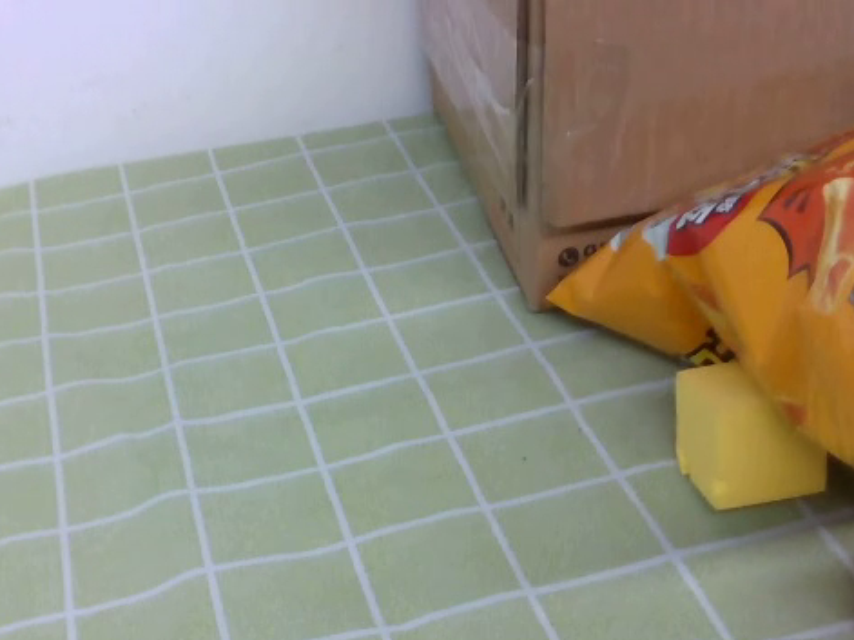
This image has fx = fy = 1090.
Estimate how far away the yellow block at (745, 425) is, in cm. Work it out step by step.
Real span ≈ 4.7 cm
Endpoints: (735, 362), (759, 504)
Span in pixels = √((759 − 735)² + (504 − 362)²) = 144 px
Depth = focal length × real span / span in pixels = 1090 × 4.7 / 144 = 35.6 cm
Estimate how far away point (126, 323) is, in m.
0.498
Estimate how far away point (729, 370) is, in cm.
36.4
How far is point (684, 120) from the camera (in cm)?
40.1
